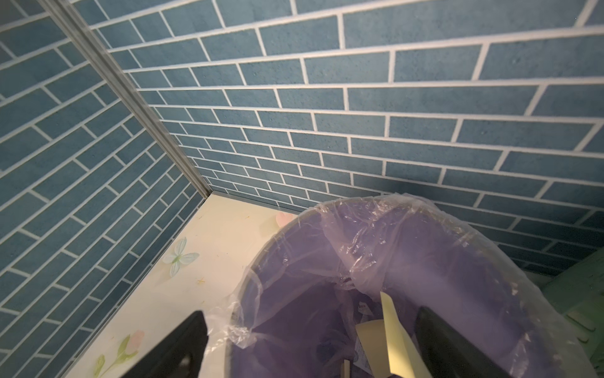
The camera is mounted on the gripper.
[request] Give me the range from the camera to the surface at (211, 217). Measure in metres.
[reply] approx. 0.690 m
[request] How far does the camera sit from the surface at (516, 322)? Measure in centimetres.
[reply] approx. 15.9 cm
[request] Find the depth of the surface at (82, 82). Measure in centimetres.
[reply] approx. 46.8 cm
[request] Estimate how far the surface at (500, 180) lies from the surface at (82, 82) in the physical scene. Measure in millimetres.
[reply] approx. 828 mm
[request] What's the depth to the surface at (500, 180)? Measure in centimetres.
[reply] approx. 31.9 cm
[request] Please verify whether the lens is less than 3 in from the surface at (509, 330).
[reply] no
